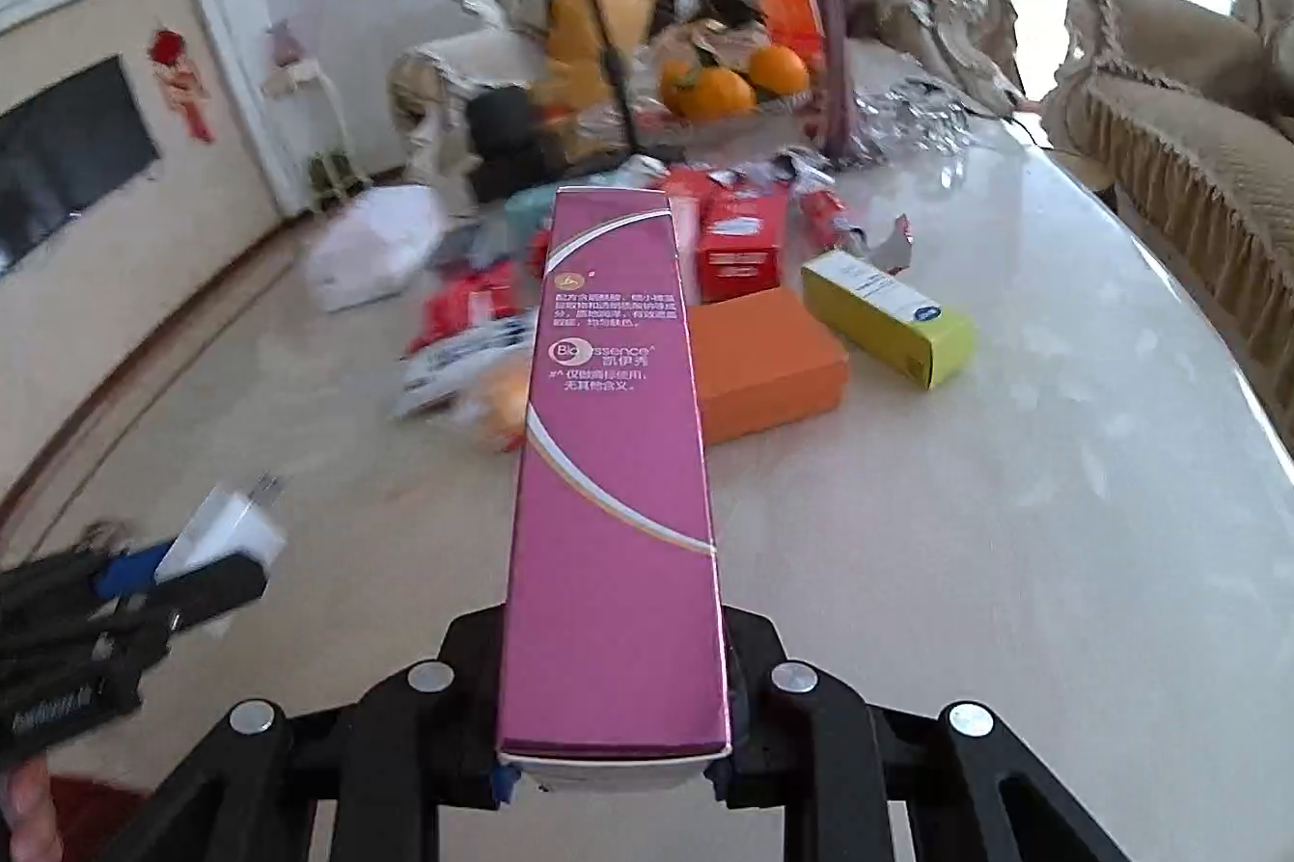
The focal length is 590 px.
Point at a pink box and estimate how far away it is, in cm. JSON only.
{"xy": [615, 645], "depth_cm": 7.4}
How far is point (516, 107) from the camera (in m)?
0.586
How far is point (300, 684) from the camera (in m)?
0.201
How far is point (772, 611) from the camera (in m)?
0.184
